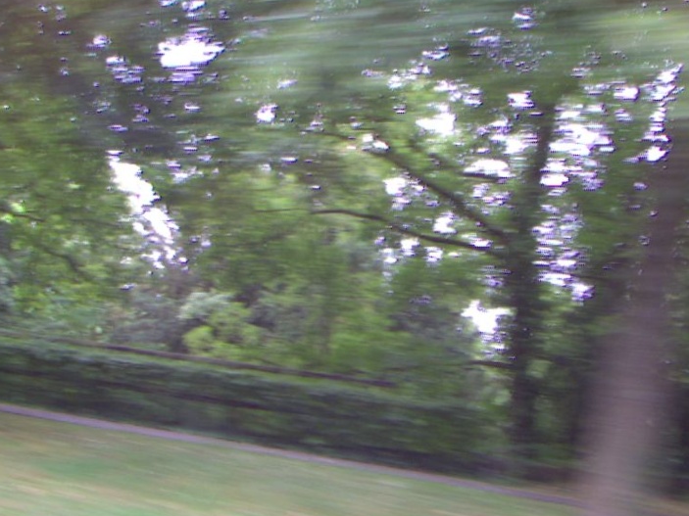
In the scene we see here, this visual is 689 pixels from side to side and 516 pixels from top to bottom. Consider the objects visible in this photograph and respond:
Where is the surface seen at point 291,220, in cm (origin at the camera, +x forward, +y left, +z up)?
(2247, 124, 78)

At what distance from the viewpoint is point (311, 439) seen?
47.9 feet

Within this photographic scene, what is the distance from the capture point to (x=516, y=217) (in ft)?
64.1

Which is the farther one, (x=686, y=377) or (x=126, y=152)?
(x=686, y=377)

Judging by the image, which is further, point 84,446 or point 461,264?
point 461,264

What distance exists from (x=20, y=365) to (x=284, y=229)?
24.8 feet

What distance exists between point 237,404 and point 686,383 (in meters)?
12.8

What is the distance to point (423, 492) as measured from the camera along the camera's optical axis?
9979 mm

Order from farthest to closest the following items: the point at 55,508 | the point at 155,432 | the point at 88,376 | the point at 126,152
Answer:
the point at 88,376 → the point at 155,432 → the point at 126,152 → the point at 55,508

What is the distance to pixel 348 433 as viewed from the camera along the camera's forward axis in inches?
593

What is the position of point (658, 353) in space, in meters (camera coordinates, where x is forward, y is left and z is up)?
(7.18, -2.28, -0.69)

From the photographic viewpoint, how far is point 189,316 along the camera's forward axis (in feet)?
115

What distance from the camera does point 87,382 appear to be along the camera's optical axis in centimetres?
1565

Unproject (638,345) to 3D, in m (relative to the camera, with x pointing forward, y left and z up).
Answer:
(7.21, -2.14, -0.63)

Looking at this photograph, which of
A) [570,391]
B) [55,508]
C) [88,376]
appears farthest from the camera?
[570,391]

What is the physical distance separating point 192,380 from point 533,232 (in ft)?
25.8

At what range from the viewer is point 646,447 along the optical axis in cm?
716

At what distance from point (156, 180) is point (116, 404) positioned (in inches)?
299

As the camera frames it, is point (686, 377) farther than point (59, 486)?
Yes

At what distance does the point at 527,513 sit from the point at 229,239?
12340 millimetres

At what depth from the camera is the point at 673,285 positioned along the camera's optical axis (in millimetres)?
7210

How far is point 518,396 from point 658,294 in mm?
12070

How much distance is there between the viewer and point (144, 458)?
9470 millimetres
